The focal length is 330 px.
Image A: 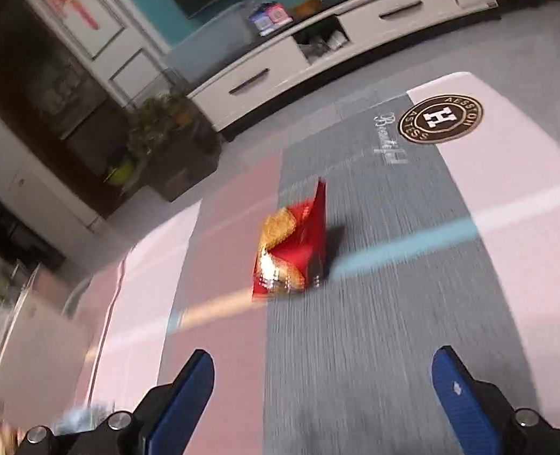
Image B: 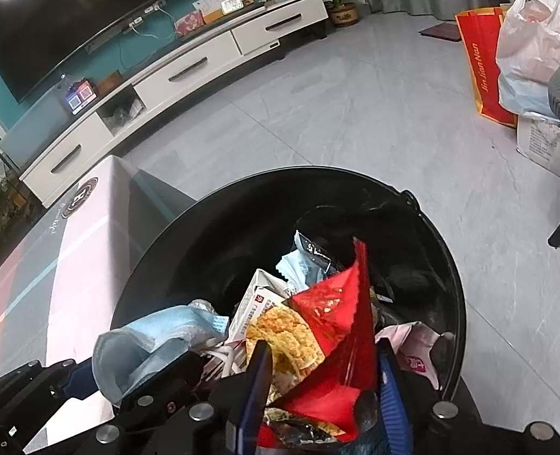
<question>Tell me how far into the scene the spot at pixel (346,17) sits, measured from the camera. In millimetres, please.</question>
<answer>1902 millimeters</answer>
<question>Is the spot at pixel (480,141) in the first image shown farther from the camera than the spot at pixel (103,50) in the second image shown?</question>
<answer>no</answer>
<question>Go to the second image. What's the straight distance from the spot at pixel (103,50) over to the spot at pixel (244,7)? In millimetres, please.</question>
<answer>877 millimeters</answer>
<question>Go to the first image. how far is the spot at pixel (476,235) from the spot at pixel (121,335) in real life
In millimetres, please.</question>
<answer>398 millimeters</answer>
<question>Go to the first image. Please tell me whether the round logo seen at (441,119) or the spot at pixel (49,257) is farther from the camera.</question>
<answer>the spot at pixel (49,257)</answer>
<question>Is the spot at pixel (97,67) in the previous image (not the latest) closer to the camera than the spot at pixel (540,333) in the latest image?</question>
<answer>no</answer>
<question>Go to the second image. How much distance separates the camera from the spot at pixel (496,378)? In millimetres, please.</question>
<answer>421 millimeters</answer>
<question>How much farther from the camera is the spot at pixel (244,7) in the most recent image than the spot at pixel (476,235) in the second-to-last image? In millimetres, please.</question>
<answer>1511 millimeters</answer>
